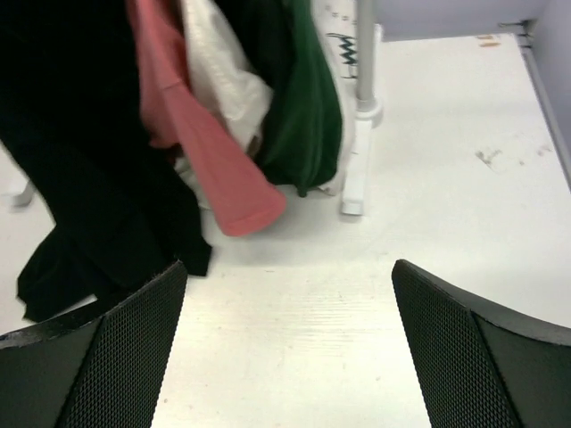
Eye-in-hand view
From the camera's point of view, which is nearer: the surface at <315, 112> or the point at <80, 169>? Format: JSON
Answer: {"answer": "surface at <315, 112>"}
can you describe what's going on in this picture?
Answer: several pieces of fabric in black, reddish pink, white and dark green hang down over a white surface, next to a white stand with a post and a foot. two dark gripper fingers poke in from the bottom corners, and there's nothing held between them.
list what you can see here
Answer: hanging clothes or fabric, a white rack stand, a white surface, two dark gripper fingers
